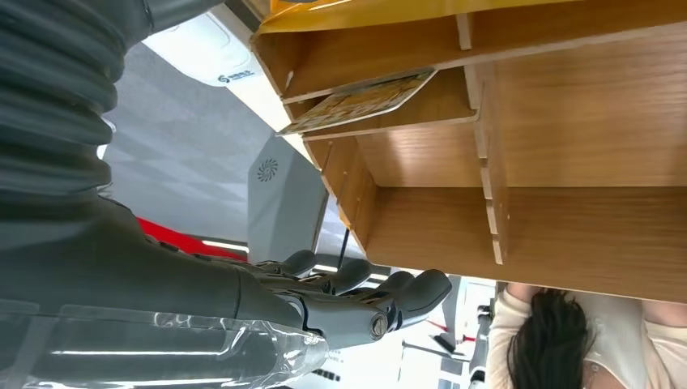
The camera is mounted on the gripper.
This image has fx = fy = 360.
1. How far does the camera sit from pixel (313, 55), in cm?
Looks like 18.6 centimeters.
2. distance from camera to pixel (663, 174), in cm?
It's 18.4 centimeters away.
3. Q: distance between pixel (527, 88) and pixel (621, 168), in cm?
roughly 7.0 centimeters
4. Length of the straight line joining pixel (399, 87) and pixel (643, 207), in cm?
Just about 15.5 centimeters.
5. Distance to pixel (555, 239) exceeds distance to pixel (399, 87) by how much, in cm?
6.7 centimeters.
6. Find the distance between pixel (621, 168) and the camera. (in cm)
I'd say 19.0 centimeters.
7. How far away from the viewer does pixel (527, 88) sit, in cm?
17.7 centimeters.
